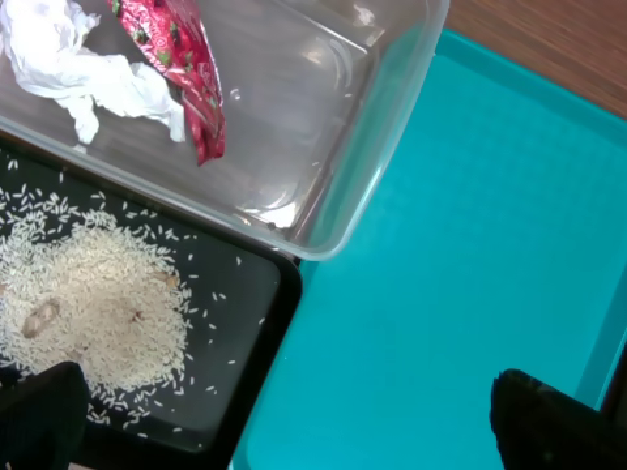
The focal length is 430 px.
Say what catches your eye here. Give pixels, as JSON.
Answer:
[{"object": "clear tub", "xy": [369, 131]}]

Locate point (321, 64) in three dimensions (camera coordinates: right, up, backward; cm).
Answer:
(0.6, 13.5, -33.7)

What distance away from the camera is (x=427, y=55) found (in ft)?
0.830

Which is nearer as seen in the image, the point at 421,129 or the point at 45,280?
the point at 45,280

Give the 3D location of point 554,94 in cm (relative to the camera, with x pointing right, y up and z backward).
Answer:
(20.6, 12.1, -37.2)

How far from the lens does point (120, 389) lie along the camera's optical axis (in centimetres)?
31.7

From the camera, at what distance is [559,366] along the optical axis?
1.305ft

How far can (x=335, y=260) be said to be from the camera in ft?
1.143

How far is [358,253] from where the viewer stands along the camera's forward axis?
353 mm

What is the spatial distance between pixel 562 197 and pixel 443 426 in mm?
230

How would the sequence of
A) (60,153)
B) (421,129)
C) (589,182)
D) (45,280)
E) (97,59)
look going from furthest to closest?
(589,182) → (421,129) → (45,280) → (97,59) → (60,153)

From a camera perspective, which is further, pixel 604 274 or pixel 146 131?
pixel 604 274

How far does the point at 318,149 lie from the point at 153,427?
0.255 meters

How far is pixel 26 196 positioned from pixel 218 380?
0.199 meters

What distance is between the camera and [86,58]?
26.4 centimetres

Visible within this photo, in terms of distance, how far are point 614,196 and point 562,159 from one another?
0.213ft

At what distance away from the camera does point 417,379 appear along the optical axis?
1.212 feet

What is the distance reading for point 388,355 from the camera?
0.363 m
